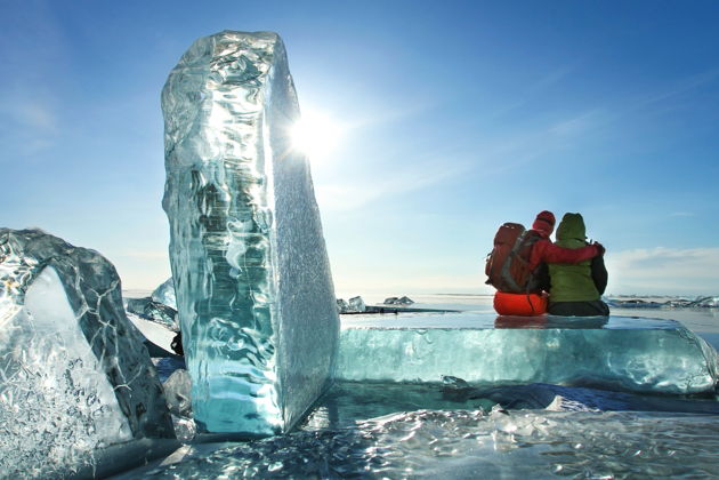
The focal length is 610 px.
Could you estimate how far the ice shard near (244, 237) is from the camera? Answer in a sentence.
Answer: The distance from the camera to the ice shard near (244, 237) is 2.60 m.
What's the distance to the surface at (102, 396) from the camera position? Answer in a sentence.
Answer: The estimated depth of the surface at (102, 396) from the camera is 2.35 m.
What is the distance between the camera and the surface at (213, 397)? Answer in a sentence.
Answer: The estimated depth of the surface at (213, 397) from the camera is 2.59 m.
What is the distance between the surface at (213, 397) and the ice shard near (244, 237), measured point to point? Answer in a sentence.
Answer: The distance from the surface at (213, 397) to the ice shard near (244, 237) is 0.69 m.
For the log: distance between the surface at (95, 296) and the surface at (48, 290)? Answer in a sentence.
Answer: The real-world distance between the surface at (95, 296) and the surface at (48, 290) is approximately 0.17 m.
